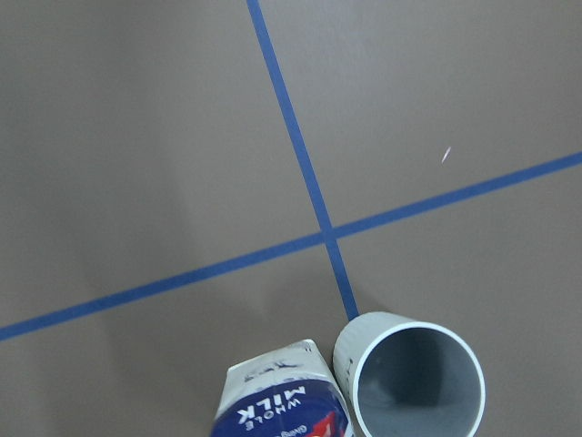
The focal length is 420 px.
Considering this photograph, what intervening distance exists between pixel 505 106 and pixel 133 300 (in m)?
0.357

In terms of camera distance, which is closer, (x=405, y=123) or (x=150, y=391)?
(x=150, y=391)

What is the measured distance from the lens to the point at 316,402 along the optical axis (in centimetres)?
21.2

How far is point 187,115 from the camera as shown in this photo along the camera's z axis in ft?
1.171

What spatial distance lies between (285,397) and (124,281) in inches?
7.29

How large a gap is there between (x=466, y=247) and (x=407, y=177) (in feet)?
0.250

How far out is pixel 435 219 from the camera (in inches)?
14.12

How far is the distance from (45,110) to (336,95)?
0.245m

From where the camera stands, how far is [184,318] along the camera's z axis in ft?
1.115

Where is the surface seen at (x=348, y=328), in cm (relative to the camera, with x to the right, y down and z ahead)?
(4.5, 8.4, 33.2)

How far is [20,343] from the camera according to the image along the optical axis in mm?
331

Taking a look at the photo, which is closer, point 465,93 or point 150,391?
point 150,391

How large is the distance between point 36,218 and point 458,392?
34.4 centimetres

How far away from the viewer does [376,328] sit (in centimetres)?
27.7

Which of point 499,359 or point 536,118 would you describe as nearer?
point 499,359

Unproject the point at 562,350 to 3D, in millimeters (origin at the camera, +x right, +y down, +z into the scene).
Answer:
(226, 109, 352)

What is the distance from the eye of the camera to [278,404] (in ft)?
0.700

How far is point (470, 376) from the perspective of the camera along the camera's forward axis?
10.53 inches

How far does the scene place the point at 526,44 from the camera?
0.379 metres

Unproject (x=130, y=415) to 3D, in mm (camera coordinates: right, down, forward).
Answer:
(-126, 152, 330)

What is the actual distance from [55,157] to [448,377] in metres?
0.348
